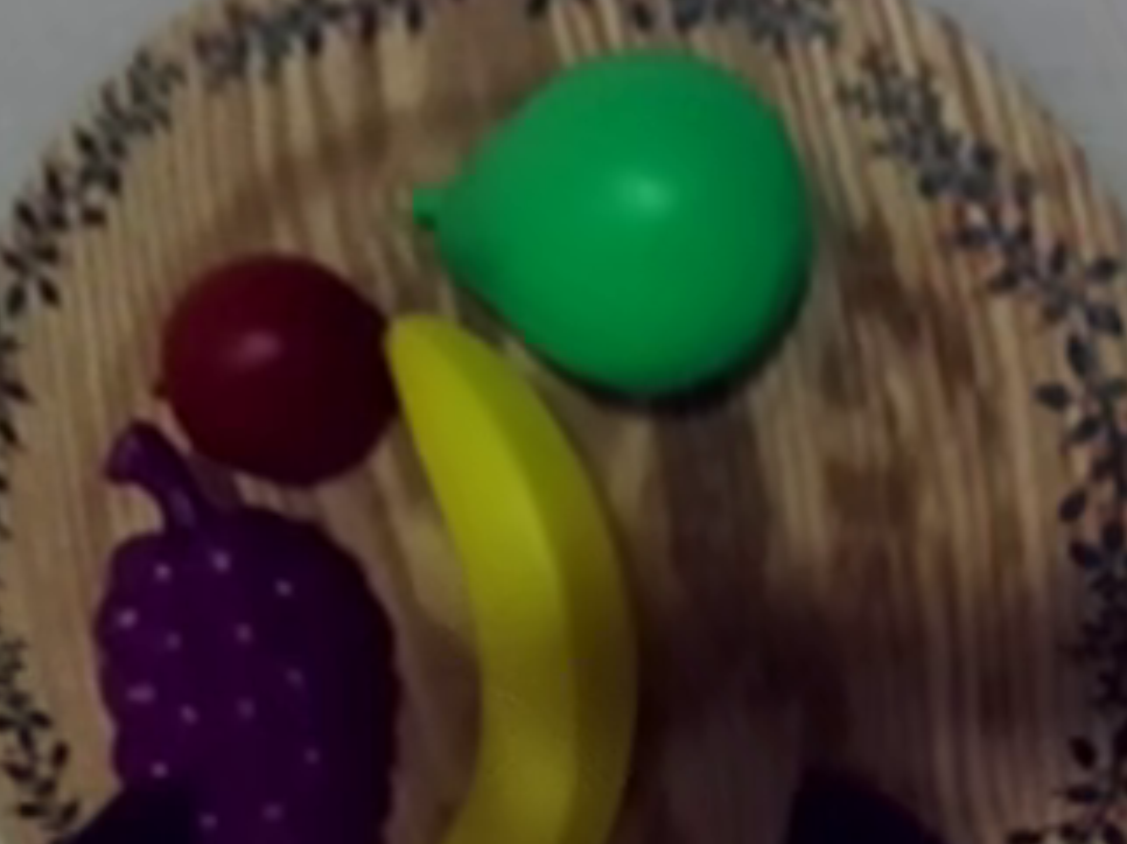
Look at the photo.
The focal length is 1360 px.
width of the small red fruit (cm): 5.0
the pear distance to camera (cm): 24.9
